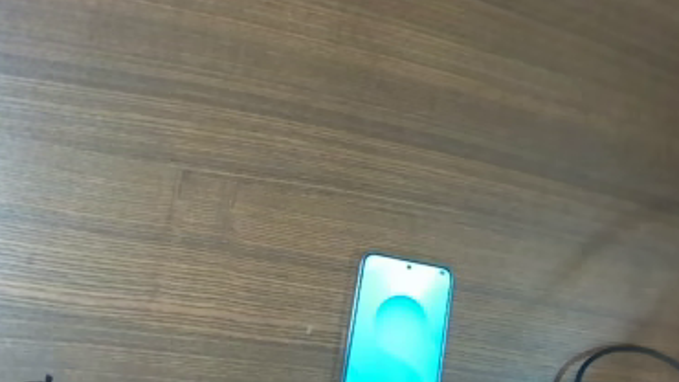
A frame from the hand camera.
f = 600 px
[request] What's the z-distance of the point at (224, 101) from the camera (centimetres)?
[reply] 41.8 centimetres.
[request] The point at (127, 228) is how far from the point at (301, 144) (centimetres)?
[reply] 13.1 centimetres.
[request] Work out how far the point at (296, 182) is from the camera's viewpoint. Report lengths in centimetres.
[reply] 42.2 centimetres.
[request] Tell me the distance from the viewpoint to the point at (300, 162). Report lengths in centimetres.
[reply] 42.5 centimetres.
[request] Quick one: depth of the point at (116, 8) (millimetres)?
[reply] 409 millimetres.
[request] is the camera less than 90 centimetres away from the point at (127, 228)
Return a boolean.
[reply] True
